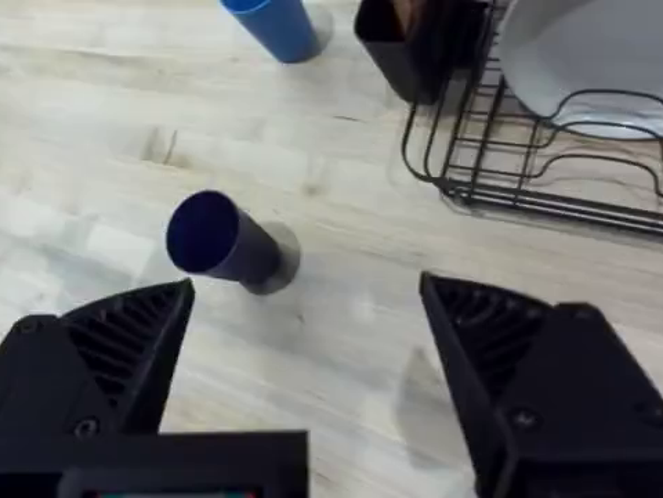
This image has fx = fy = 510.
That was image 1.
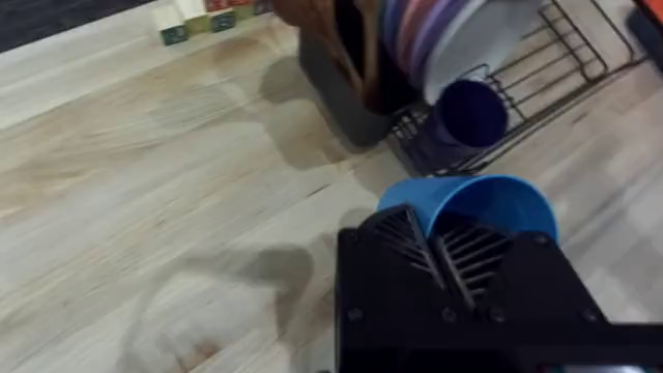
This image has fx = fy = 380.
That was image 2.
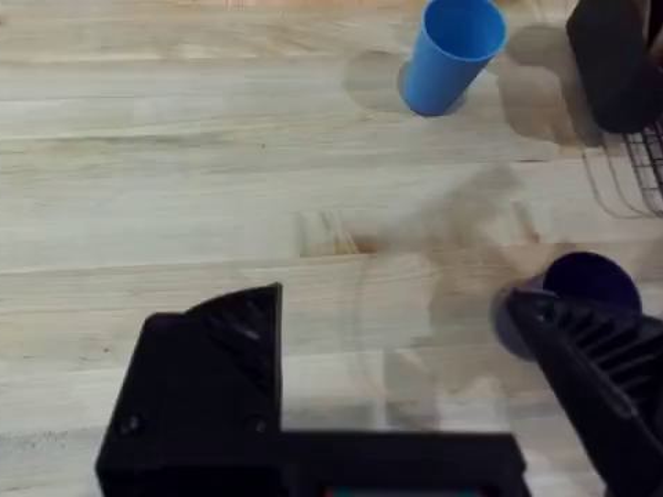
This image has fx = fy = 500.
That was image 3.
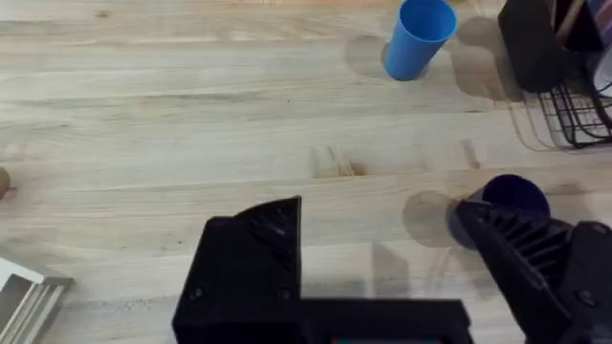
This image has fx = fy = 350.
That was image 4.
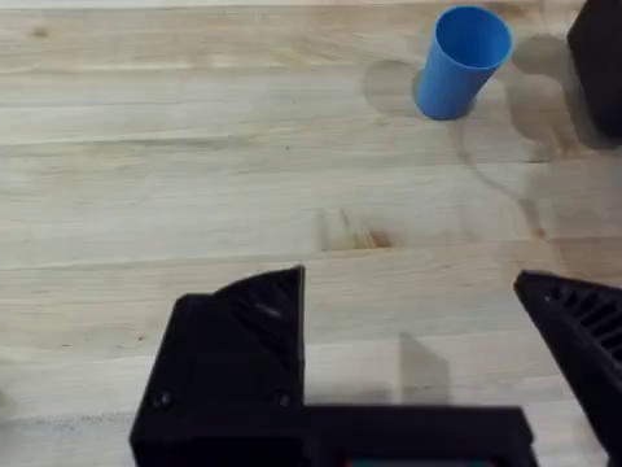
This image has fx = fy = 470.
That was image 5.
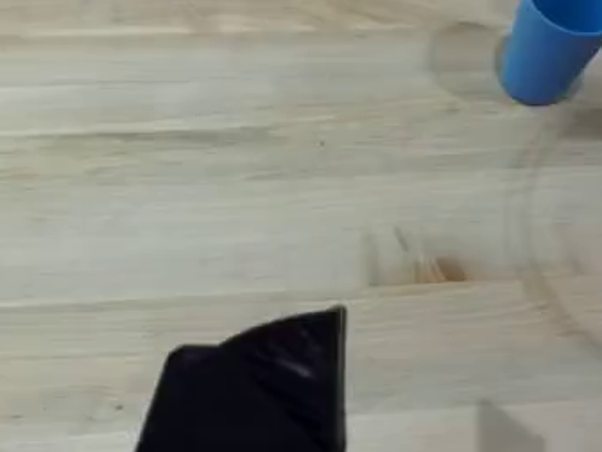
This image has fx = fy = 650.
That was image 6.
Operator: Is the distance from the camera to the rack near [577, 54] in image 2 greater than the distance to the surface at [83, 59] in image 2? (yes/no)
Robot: Yes
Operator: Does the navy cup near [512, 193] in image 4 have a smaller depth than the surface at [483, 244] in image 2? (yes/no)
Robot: No
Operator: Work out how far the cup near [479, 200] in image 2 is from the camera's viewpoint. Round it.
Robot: ~21 cm
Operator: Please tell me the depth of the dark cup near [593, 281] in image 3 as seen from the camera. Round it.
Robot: ~40 cm
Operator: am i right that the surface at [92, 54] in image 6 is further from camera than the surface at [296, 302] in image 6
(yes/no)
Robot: Yes
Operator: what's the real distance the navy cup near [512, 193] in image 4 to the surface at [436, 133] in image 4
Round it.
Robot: ~16 cm
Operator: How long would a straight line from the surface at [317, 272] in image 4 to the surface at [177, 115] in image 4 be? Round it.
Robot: ~29 cm
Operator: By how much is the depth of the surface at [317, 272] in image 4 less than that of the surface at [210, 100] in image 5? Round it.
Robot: 9 cm
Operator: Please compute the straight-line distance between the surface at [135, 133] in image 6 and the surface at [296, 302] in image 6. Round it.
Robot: ~19 cm
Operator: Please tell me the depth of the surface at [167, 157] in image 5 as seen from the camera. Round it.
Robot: ~51 cm
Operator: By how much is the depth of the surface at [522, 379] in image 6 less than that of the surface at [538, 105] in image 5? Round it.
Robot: 11 cm
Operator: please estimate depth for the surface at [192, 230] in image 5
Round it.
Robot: ~48 cm
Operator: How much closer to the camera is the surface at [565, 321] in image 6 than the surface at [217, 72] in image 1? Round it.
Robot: 14 cm
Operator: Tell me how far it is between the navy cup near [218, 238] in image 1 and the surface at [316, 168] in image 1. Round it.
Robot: ~13 cm
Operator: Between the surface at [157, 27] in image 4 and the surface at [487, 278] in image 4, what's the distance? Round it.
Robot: ~60 cm
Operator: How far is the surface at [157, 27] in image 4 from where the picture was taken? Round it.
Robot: ~54 cm
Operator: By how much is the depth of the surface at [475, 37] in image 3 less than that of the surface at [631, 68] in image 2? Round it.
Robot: 11 cm
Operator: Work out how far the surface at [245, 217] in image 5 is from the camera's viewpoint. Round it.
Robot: ~49 cm
